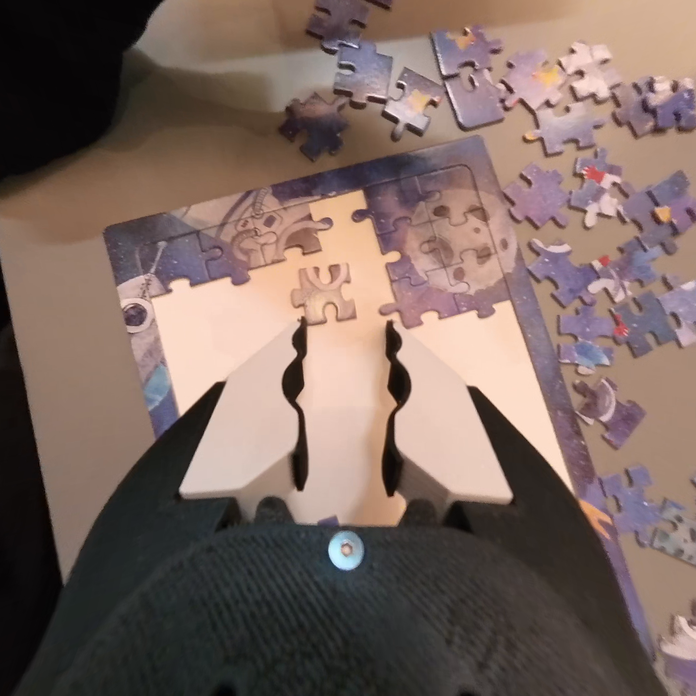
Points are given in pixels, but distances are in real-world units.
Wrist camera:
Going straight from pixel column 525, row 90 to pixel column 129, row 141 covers 22.6 centimetres.
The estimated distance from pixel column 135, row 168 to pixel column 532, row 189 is 22.1 centimetres.
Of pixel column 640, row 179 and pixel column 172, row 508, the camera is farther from pixel column 640, row 179.
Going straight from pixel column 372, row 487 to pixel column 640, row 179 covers 23.4 centimetres.
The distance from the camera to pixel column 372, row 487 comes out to 15.3 centimetres.
